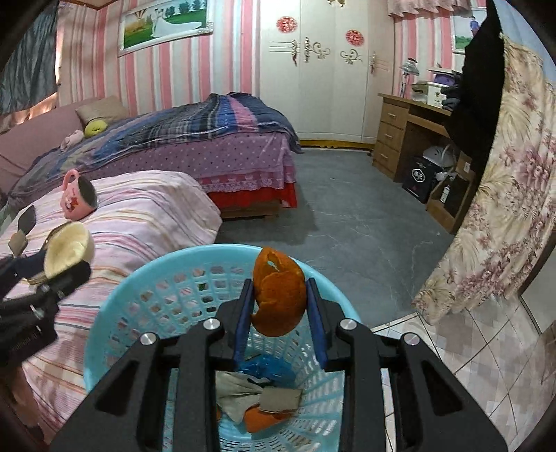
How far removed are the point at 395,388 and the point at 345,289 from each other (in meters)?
0.783

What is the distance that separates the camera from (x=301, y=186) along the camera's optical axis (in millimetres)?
1469

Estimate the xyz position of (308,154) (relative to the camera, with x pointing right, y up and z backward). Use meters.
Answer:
(0.305, 0.743, -2.064)

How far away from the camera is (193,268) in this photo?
9.02 inches

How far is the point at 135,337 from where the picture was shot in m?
0.175

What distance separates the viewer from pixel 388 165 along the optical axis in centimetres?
165.5

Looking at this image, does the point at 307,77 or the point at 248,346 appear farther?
the point at 307,77

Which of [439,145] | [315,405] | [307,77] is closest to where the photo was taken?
[315,405]

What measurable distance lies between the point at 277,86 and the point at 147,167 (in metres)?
1.636

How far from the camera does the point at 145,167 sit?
778mm

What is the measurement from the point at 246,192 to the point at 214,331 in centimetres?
91.0

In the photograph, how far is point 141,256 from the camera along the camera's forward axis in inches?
9.95

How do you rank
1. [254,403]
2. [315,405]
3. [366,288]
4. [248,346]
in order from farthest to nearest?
[366,288], [248,346], [254,403], [315,405]

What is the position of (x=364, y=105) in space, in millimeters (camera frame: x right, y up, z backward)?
(985, 1406, -2016)

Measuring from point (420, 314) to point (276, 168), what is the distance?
2.636 ft

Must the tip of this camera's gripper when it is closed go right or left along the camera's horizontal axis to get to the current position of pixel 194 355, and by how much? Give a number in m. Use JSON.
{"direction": "left", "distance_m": 0.028}

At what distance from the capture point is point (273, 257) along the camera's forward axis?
11.2 cm

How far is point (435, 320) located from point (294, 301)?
74.8 cm

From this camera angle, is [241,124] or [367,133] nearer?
[241,124]

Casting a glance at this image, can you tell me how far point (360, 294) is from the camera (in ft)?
2.491

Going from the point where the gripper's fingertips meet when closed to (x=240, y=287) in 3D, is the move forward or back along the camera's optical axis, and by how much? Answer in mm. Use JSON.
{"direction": "forward", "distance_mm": 124}

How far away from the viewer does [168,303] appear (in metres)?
0.223

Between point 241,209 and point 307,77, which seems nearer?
point 241,209

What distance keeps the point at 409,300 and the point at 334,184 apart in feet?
3.359

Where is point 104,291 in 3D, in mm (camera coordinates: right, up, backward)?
(-201, -73, -178)

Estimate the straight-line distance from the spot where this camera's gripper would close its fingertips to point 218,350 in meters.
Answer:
0.069

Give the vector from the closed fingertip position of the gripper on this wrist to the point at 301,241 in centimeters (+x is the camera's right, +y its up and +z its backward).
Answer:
(10.8, -2.8, -87.5)
